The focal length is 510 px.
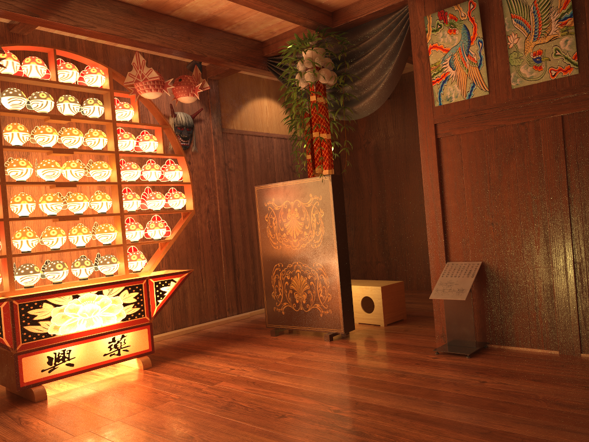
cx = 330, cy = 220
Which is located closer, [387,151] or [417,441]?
[417,441]

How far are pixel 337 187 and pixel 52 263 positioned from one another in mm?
2006

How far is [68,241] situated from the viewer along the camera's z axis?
3.93 metres

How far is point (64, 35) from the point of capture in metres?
4.00

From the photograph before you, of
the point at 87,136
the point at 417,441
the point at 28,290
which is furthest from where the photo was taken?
the point at 87,136

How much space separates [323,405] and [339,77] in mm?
2592

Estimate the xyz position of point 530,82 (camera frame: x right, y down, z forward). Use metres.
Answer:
(1.20, -0.83, 3.04)

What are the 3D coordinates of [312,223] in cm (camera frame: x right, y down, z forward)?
(-14, 2, 394)

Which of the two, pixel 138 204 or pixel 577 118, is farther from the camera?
pixel 138 204

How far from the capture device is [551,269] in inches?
120

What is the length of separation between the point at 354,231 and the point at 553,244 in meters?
3.62

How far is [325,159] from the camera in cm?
394

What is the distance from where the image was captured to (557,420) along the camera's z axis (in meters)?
2.12

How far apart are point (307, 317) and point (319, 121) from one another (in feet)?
5.05

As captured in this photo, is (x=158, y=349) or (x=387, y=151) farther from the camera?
(x=387, y=151)

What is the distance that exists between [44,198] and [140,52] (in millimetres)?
1836

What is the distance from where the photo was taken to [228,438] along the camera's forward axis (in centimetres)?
222

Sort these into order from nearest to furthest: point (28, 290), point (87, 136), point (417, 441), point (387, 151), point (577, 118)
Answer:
1. point (417, 441)
2. point (577, 118)
3. point (28, 290)
4. point (87, 136)
5. point (387, 151)

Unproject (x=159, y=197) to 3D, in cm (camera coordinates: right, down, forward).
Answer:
(-129, -18, 384)

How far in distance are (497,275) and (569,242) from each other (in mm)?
495

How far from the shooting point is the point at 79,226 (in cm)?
341

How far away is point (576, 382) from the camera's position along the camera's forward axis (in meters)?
2.55

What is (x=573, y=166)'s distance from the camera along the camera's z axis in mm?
2941
